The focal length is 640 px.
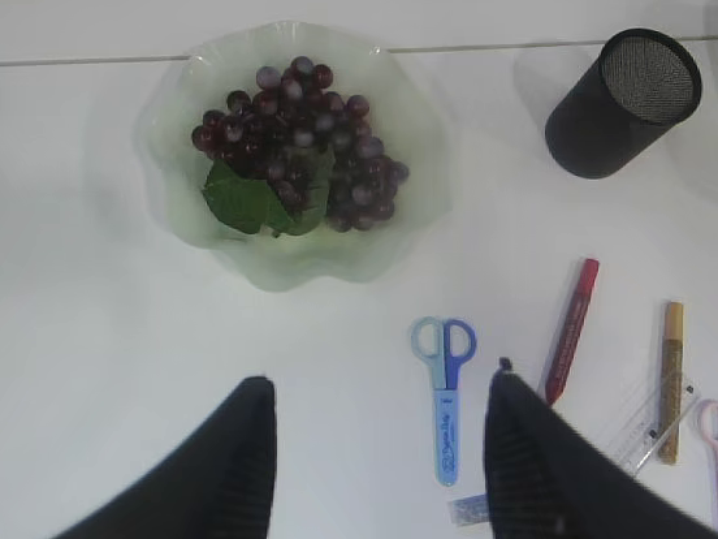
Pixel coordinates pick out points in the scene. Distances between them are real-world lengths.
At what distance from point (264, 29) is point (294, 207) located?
14.7 cm

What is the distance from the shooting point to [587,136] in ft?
1.68

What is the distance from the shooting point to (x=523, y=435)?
0.311ft

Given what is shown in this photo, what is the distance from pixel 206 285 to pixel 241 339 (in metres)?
0.05

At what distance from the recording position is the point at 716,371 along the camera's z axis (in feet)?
1.74

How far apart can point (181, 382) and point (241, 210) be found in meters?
0.13

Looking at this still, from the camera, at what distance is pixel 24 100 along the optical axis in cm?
51.1

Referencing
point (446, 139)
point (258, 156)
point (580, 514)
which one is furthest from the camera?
point (446, 139)

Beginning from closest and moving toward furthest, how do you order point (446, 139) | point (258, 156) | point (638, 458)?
point (258, 156) → point (638, 458) → point (446, 139)

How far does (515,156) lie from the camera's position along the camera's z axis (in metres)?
0.56

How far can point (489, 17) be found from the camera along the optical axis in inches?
23.33

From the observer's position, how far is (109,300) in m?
0.48

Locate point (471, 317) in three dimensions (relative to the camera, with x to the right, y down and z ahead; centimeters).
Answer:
(9.1, 3.8, 51.4)

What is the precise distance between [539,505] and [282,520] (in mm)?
401

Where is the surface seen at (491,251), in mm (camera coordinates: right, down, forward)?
(110, -15, 531)

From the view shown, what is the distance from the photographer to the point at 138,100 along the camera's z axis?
52.4 cm

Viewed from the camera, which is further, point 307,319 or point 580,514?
point 307,319

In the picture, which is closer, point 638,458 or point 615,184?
point 638,458

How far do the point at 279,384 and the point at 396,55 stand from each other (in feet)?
1.00

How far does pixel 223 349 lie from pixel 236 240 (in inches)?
3.23

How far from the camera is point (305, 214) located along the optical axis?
0.48 meters

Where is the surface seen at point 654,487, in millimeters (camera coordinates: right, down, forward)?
(228, 167, 497)
